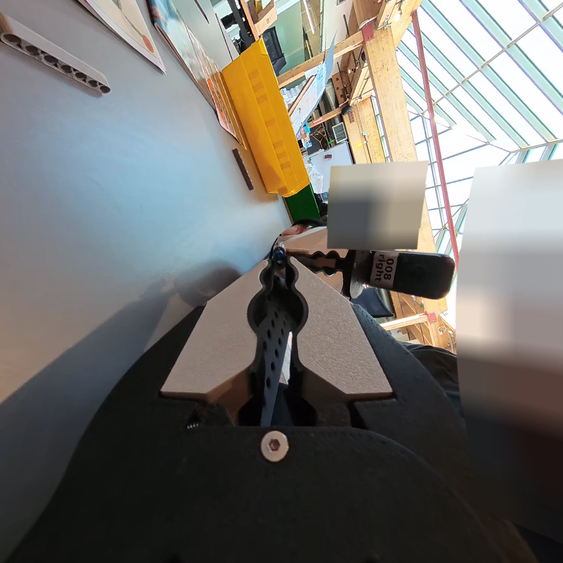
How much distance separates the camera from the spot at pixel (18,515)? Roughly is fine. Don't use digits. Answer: Three inches
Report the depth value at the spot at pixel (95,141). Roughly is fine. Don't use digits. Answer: Five inches
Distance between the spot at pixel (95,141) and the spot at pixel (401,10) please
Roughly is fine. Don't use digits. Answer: Two hundred ninety-four inches
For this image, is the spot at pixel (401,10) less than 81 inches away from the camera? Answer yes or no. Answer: No
